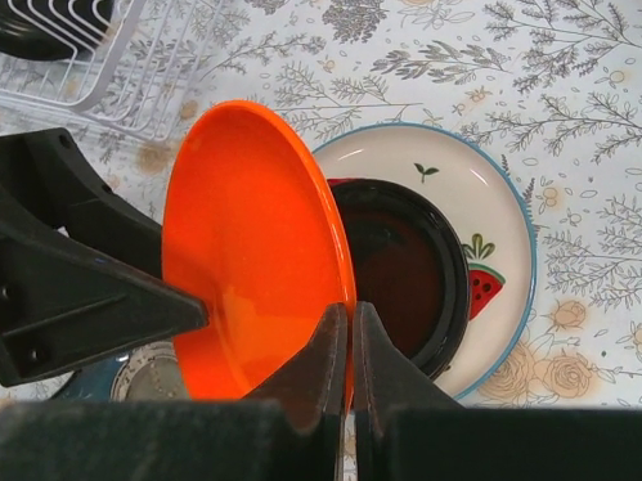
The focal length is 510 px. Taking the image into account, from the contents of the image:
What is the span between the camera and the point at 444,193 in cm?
35.1

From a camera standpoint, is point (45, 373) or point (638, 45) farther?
point (638, 45)

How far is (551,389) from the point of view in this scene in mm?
312

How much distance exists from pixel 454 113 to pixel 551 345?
0.182m

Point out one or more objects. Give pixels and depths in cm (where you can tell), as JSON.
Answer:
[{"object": "black bowl", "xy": [402, 269], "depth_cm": 32.9}, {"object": "clear wire dish rack", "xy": [138, 52]}, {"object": "orange-red plate", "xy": [252, 257], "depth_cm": 21.9}, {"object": "watermelon-painted plate", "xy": [498, 233], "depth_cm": 32.7}]

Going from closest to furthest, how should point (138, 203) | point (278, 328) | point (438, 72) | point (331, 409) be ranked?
point (331, 409)
point (278, 328)
point (438, 72)
point (138, 203)

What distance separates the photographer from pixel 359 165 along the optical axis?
379 mm

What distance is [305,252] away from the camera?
7.43 inches

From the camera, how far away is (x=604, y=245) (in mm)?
317

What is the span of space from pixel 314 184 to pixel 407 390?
0.279ft

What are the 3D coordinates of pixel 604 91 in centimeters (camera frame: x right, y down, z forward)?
(19.6, -10.3, 33.7)

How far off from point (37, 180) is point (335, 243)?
0.183m

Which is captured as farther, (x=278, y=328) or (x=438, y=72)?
(x=438, y=72)

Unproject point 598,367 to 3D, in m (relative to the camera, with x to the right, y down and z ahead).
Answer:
(0.175, 0.080, 0.304)

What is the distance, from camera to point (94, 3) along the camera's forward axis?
53.8cm

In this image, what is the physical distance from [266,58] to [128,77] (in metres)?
0.163

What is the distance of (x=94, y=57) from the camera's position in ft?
1.827

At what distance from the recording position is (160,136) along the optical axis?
496 mm
